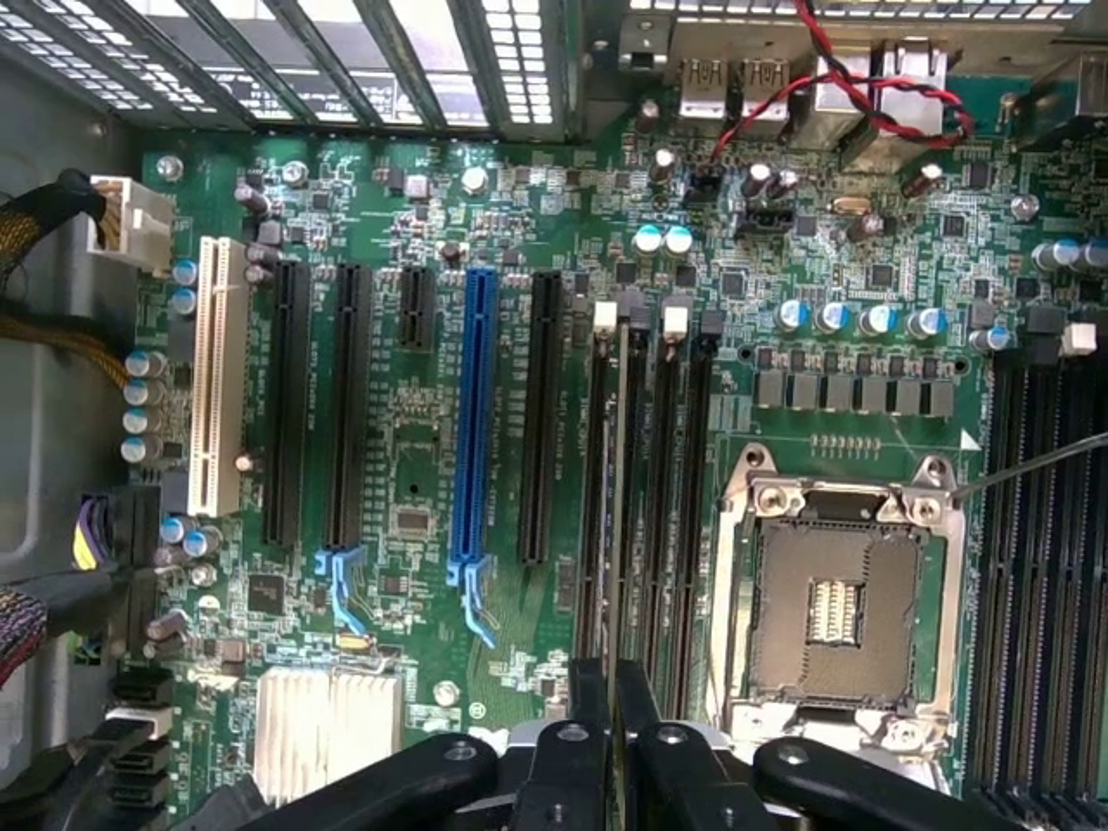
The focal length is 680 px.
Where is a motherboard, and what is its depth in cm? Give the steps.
Pixel: (528, 407)
Edges: (129, 459), (997, 434)
Size in the image = √((997 - 129)² + (459 - 434)²) = 868 px
Physical size ≈ 27.4 cm
Distance from the camera = focal length × physical size / size in the image = 680 × 27.4 / 868 = 21.5 cm
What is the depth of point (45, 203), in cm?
16.1
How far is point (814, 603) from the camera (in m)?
0.21
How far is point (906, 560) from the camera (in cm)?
21.1
